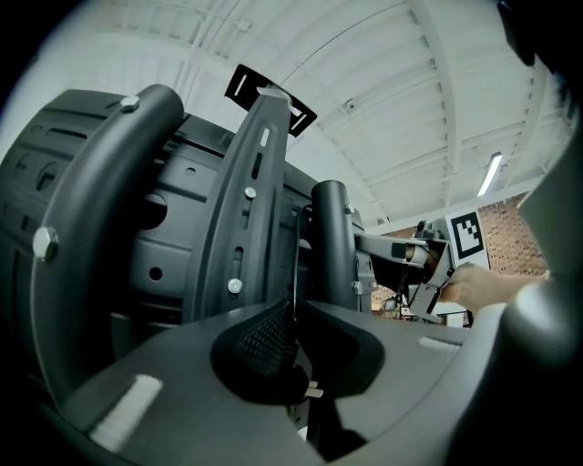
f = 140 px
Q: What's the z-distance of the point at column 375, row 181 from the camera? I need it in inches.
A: Approximately 78.2 in
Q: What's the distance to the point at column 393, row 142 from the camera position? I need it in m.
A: Approximately 1.279 m
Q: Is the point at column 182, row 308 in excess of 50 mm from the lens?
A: Yes
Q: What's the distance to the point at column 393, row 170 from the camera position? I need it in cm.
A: Approximately 169.6 cm
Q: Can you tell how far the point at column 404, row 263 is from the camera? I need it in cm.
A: Approximately 14.6 cm
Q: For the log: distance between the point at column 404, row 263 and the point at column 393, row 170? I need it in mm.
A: Approximately 2341 mm
